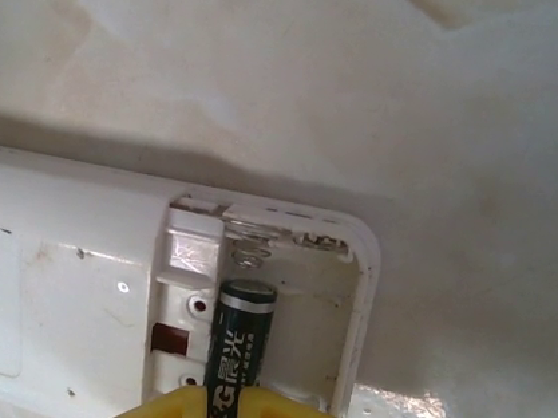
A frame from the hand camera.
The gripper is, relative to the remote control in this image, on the right.
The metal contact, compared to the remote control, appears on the right side in the image.
